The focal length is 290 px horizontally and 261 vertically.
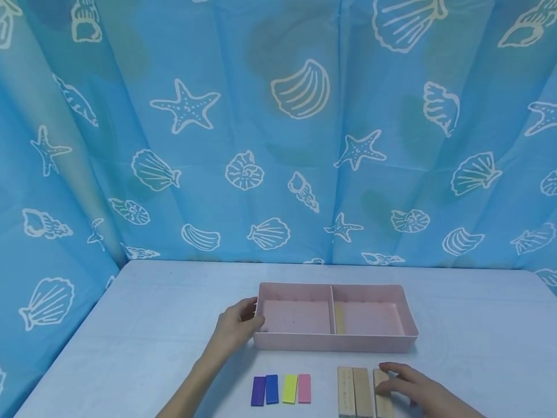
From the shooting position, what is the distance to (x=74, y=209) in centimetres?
58.5

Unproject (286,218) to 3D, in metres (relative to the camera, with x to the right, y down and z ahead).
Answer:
(0.019, 0.024, 0.632)

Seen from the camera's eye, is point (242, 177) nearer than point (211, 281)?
Yes

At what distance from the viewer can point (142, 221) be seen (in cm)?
65.7

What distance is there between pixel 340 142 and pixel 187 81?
10.22 inches

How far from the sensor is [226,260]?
71.6 centimetres

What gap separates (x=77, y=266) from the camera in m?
0.582

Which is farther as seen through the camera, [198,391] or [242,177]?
[242,177]

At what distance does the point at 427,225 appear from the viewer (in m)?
0.594

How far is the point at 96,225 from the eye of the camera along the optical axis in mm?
681

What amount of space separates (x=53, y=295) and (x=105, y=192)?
0.231 meters

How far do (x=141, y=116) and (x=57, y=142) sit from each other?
0.211 m

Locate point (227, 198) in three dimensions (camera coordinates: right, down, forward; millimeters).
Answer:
(-103, -24, 597)

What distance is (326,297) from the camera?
0.614 metres

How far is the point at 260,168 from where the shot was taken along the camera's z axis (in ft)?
1.828

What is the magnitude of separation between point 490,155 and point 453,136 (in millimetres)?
102

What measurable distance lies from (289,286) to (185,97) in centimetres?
43.7

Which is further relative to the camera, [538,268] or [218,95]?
[538,268]

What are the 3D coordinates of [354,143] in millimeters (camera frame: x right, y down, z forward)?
(134, -128, 500)

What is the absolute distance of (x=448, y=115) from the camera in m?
0.435

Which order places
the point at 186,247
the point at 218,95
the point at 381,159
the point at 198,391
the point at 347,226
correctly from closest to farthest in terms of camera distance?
the point at 198,391 → the point at 218,95 → the point at 381,159 → the point at 347,226 → the point at 186,247

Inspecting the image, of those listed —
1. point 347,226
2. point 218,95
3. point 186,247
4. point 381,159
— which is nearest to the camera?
point 218,95

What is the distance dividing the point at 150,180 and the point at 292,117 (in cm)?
30.7
